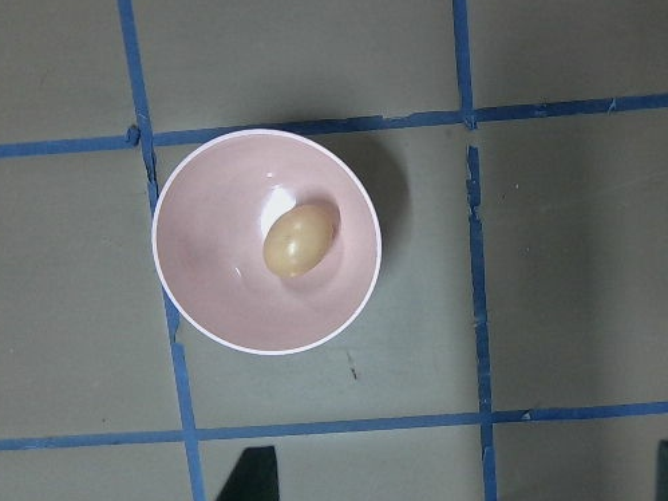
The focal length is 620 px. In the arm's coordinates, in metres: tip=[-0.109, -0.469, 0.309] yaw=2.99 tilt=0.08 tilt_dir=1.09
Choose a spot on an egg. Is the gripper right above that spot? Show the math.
Egg: pixel (299, 239)
Spot straight below the gripper: (441, 240)
Error right in the picture ≈ -0.098 m
Error up in the picture ≈ 0.008 m
Picture right, in the arm's axes = (cos(yaw), sin(yaw)) = (cos(2.99), sin(2.99)) = (-0.989, 0.151)
Picture up, in the arm's axes = (-sin(yaw), cos(yaw)) = (-0.151, -0.989)
Move = error right · picture right + error up · picture up = -0.098 · (-0.989, 0.151) + 0.008 · (-0.151, -0.989) = (0.096, -0.023) m
Goal = tip + move = (-0.109, -0.469) + (0.096, -0.023) = (-0.013, -0.492) m
Length of the move = √(0.096² + (-0.023)²) = 0.099 m
Lined up (within 0.02 m)? 0.099 ≥ 0.02, so no
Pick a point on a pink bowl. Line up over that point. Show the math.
Pink bowl: pixel (228, 192)
Spot straight below the gripper: (441, 240)
Error right in the picture ≈ -0.153 m
Error up in the picture ≈ 0.039 m
Picture right, in the arm's axes = (cos(yaw), sin(yaw)) = (cos(2.99), sin(2.99)) = (-0.989, 0.151)
Picture up, in the arm's axes = (-sin(yaw), cos(yaw)) = (-0.151, -0.989)
Move = error right · picture right + error up · picture up = -0.153 · (-0.989, 0.151) + 0.039 · (-0.151, -0.989) = (0.145, -0.062) m
Goal = tip + move = (-0.109, -0.469) + (0.145, -0.062) = (0.036, -0.531) m
Length of the move = √(0.145² + (-0.062)²) = 0.158 m
Lined up already (within 0.02 m)? 0.158 ≥ 0.02, so no
